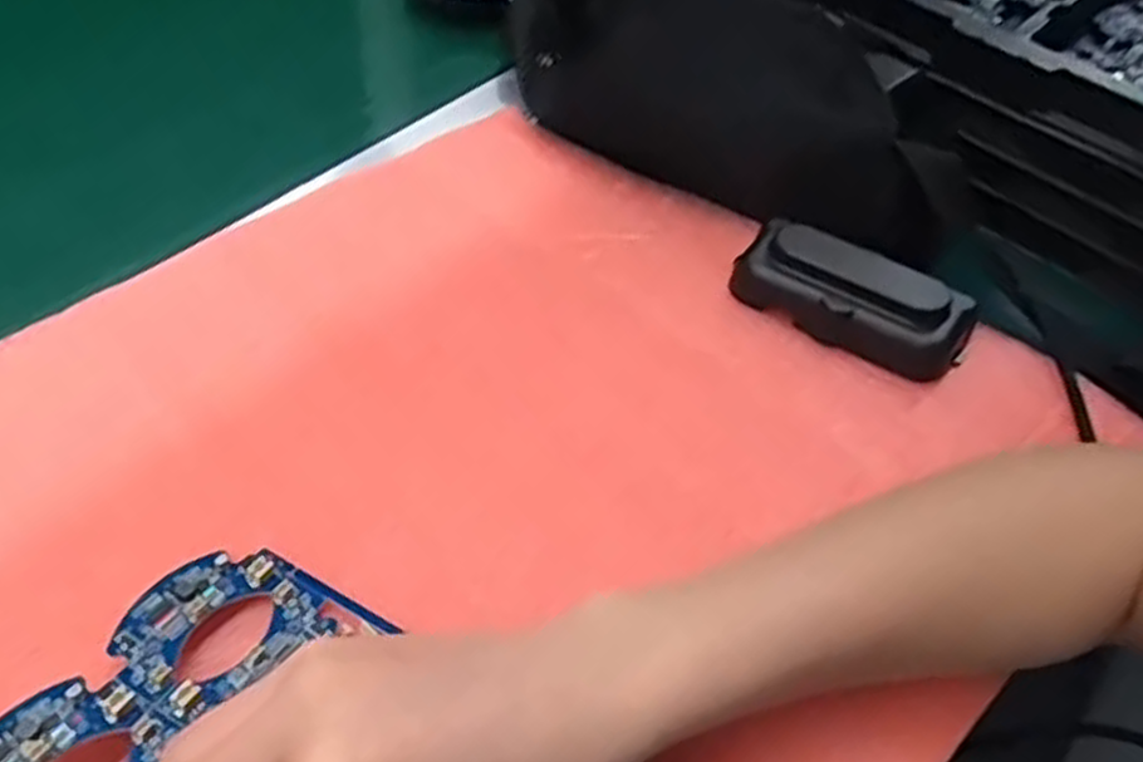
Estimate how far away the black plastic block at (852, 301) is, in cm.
43.3
